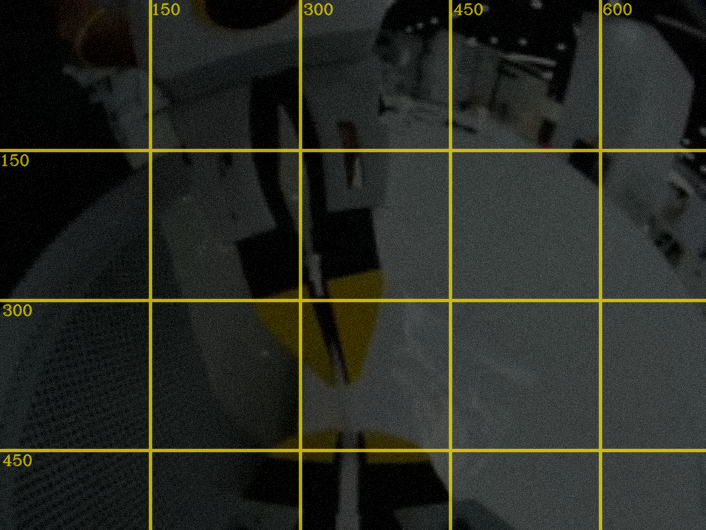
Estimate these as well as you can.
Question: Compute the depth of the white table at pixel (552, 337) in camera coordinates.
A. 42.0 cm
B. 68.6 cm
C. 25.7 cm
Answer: C.

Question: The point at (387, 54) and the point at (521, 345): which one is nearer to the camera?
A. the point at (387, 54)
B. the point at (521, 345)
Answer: B.

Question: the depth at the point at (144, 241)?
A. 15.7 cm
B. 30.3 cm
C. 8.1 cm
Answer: A.

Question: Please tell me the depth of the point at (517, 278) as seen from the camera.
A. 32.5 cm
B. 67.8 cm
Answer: A.

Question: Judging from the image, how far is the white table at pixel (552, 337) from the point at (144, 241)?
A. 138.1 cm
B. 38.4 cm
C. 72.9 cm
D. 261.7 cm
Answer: B.

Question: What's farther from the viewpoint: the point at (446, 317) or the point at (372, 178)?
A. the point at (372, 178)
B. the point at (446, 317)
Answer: B.

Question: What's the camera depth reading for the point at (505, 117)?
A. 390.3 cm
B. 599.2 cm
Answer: A.

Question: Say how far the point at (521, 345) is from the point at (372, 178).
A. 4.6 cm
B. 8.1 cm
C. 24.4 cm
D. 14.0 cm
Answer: C.

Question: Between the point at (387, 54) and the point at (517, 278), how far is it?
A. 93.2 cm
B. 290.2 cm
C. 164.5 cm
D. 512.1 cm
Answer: D.

